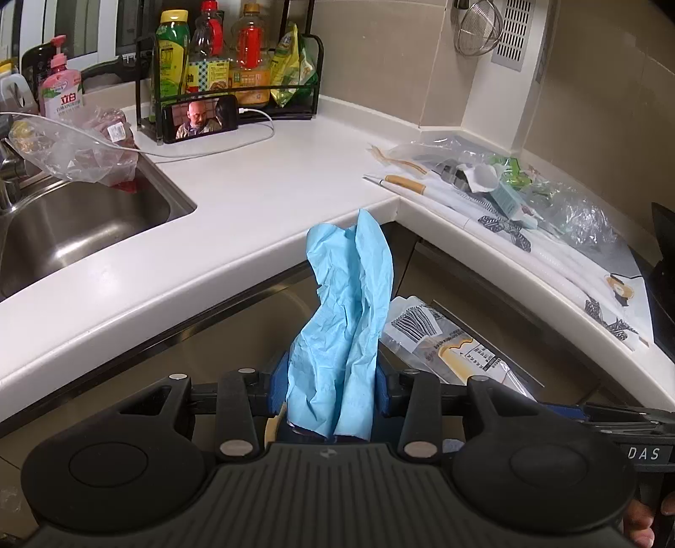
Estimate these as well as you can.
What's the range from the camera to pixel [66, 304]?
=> 0.200 meters
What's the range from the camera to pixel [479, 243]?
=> 0.362 meters
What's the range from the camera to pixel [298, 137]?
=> 0.588 meters
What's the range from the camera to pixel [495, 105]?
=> 0.613 meters
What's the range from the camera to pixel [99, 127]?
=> 0.409 meters
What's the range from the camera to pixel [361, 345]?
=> 0.121 meters
